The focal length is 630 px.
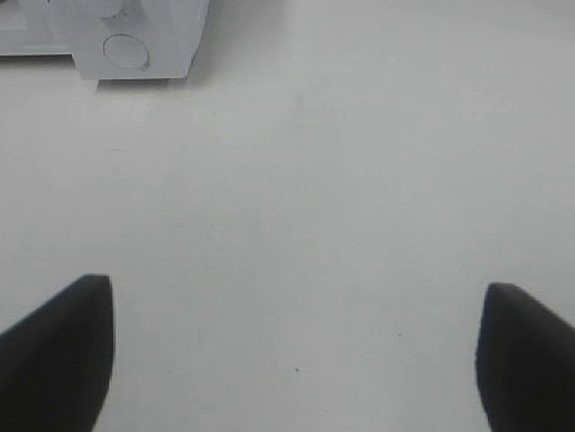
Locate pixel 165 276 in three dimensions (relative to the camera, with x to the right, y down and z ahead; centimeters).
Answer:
(-8.2, 4.0, 43.2)

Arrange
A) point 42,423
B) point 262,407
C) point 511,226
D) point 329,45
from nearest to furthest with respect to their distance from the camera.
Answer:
point 42,423, point 262,407, point 511,226, point 329,45

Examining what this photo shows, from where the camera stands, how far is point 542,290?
404mm

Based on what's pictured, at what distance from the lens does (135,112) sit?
0.531 m

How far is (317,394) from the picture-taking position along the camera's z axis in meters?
0.376

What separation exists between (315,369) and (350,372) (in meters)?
0.021

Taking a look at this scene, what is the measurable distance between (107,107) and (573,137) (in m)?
0.379

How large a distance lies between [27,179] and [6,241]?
57mm

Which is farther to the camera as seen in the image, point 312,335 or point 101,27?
point 101,27

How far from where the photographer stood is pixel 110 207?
0.470 m

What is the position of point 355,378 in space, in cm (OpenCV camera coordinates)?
(4.0, 9.5, 37.9)

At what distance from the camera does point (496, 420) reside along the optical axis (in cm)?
11.4

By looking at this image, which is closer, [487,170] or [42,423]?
[42,423]

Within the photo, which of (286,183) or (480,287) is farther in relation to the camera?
(286,183)

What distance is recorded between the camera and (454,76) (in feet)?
1.739

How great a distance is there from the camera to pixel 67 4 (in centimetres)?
47.3

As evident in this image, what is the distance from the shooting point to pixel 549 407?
3.78 inches

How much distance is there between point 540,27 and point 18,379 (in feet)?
1.897

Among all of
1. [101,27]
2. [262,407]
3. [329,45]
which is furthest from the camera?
[329,45]

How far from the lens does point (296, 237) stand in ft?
1.451

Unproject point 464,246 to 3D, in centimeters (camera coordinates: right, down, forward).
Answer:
(12.0, 2.0, 42.8)

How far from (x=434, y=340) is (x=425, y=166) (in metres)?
0.140

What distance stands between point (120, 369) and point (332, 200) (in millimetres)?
181
